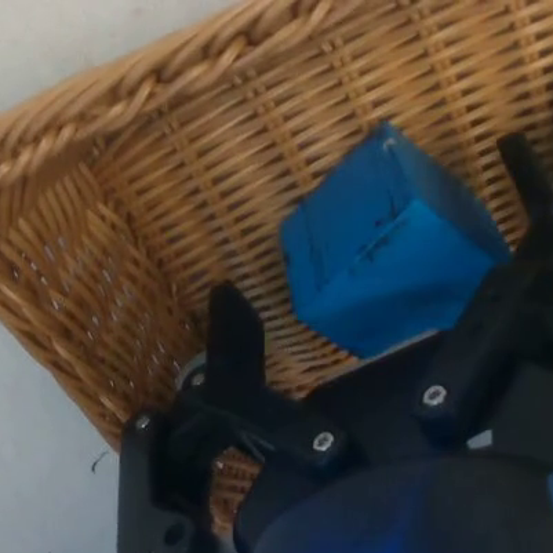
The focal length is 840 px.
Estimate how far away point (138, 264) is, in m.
0.290
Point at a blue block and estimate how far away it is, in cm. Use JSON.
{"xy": [390, 255], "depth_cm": 23.2}
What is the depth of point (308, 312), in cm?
24.7
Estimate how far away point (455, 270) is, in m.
0.234
